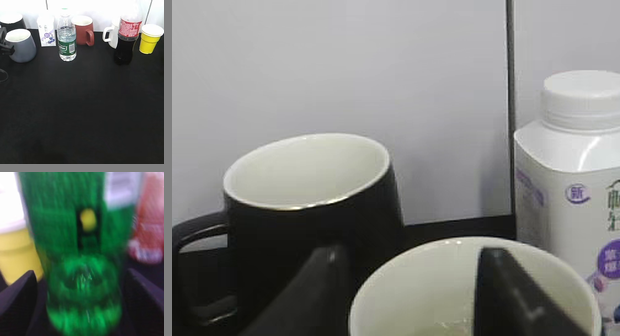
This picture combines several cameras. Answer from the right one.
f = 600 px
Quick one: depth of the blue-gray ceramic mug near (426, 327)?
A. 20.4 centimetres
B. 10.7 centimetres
A. 20.4 centimetres
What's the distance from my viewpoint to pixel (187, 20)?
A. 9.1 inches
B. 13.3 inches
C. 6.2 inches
B. 13.3 inches
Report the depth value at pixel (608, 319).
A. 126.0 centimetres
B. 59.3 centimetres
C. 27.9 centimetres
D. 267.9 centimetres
C. 27.9 centimetres
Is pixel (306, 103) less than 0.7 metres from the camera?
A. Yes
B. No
A. Yes
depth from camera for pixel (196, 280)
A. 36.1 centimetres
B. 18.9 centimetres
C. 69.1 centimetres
A. 36.1 centimetres
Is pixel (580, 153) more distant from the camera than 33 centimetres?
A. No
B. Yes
A. No
